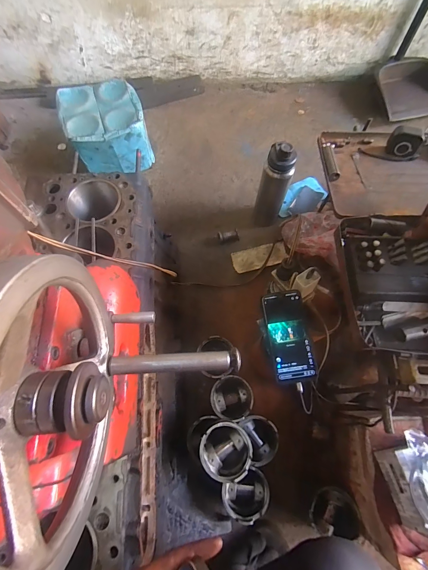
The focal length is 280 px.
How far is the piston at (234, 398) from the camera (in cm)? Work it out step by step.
Edges: (231, 374), (231, 420)
Actual size across the view: about 10.8 cm
Apparent size = 420 - 374 = 46 px
Depth = focal length * actual size / apparent size = 280 * 10.8 / 46 = 65.7 cm
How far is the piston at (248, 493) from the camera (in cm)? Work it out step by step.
Edges: (250, 468), (250, 525)
Actual size across the view: about 11.7 cm
Apparent size = 525 - 468 = 57 px
Depth = focal length * actual size / apparent size = 280 * 11.7 / 57 = 57.5 cm
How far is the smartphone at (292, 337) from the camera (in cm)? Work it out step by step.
Edges: (278, 293), (298, 382)
Actual size across the view: about 17.4 cm
Apparent size = sqrt((298 - 278)^2 + (382 - 293)^2) = 91 px
Depth = focal length * actual size / apparent size = 280 * 17.4 / 91 = 53.5 cm
